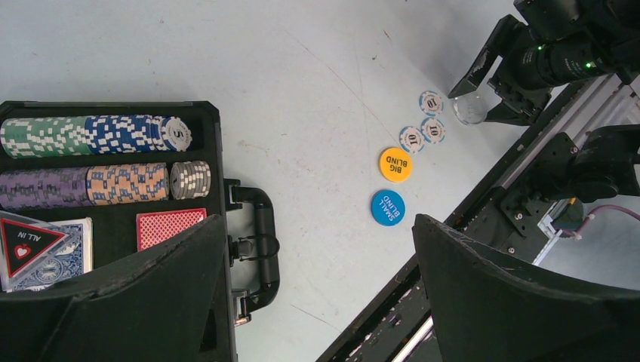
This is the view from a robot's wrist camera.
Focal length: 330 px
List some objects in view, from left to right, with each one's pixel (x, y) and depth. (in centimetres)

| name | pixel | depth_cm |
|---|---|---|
| blue playing card deck | [75, 259] | 30.1 |
| white poker chip | [175, 134] | 35.1 |
| blue round button | [388, 209] | 45.0 |
| yellow round button | [395, 164] | 46.4 |
| white poker chip | [412, 140] | 48.1 |
| white poker chip | [433, 130] | 49.3 |

